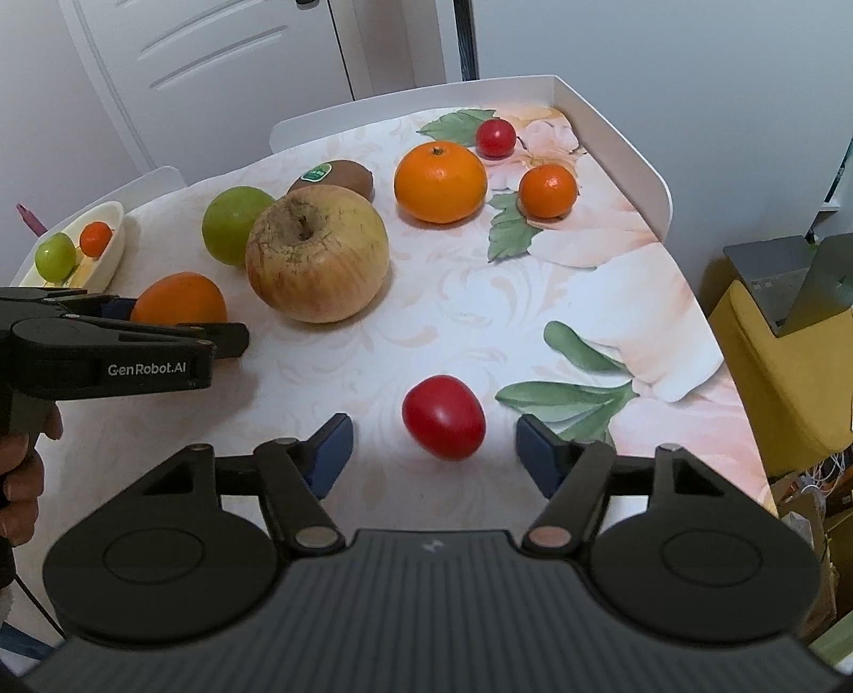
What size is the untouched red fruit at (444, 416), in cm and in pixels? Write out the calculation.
Real size ≈ 3.6 cm
Edge pixels: (414, 386), (477, 449)
Size in the image = √((477 - 414)² + (449 - 386)²) = 89 px
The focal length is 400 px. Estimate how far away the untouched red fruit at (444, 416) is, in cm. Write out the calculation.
Depth = focal length · real size / size in the image = 400 · 3.6 / 89 = 16.2 cm
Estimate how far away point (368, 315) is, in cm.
21.2
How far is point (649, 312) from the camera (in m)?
0.19
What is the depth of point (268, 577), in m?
0.04
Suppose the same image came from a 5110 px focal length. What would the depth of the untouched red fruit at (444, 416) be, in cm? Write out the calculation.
Depth = focal length · real size / size in the image = 5110 · 3.6 / 89 = 206.7 cm
